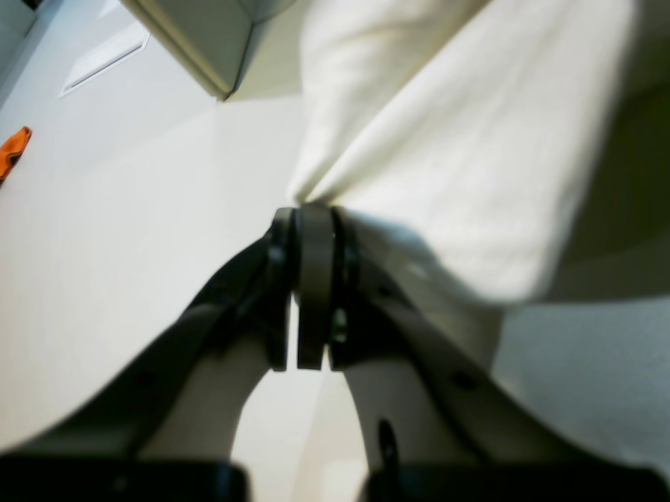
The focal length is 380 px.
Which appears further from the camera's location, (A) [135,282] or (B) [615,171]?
(A) [135,282]

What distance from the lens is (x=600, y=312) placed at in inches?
6.53

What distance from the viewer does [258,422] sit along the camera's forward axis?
0.220m

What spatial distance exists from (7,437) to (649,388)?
0.489 meters

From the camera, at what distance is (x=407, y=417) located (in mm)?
71

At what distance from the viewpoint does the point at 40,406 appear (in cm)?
32.9

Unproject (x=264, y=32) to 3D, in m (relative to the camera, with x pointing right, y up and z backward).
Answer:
(-0.076, 0.232, -0.399)

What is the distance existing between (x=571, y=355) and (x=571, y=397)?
0.017 metres

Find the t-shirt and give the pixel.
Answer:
[451,140]

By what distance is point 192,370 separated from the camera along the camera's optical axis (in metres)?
0.063

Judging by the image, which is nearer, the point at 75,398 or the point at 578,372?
the point at 578,372

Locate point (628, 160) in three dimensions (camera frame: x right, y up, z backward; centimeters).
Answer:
(13.6, 4.2, -18.4)

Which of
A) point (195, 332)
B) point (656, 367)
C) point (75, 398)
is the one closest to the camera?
point (195, 332)

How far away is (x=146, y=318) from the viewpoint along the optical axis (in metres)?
0.304

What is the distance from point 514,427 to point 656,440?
13.3cm

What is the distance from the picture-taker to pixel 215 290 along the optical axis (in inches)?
3.36

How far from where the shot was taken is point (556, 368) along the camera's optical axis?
0.541 ft

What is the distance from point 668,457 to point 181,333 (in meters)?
0.174
